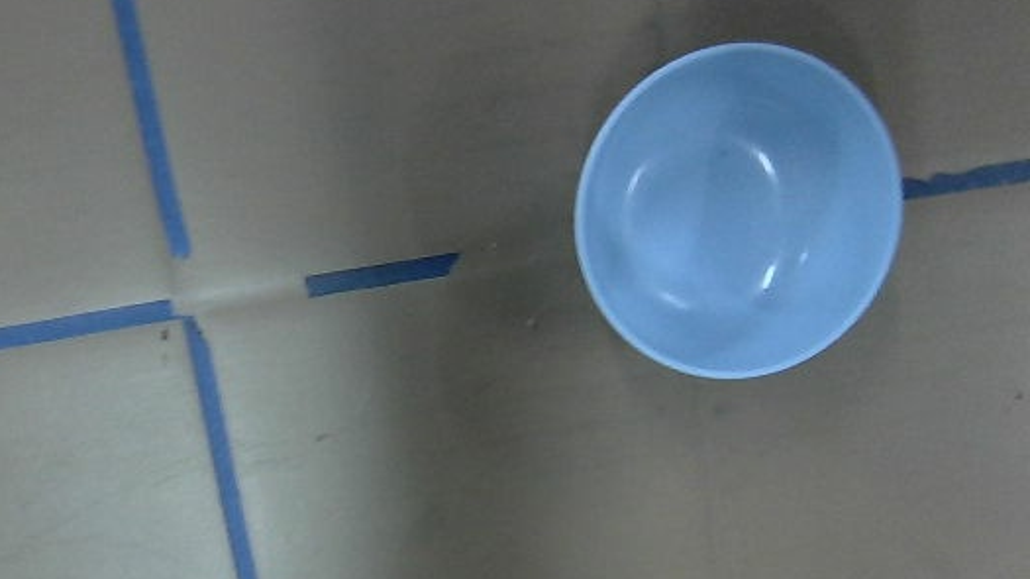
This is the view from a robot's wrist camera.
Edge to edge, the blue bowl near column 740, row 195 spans 14 centimeters.
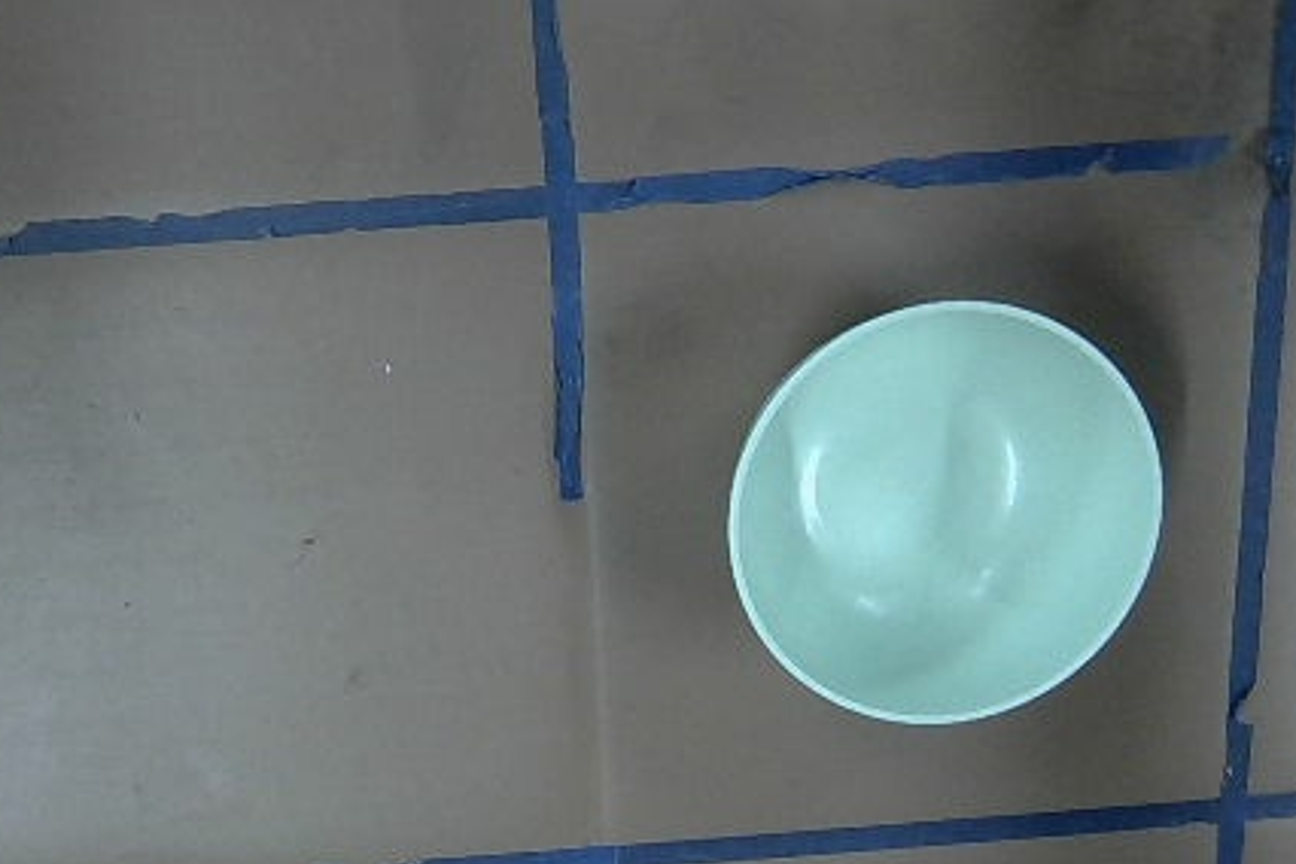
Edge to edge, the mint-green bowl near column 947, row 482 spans 13 centimeters.
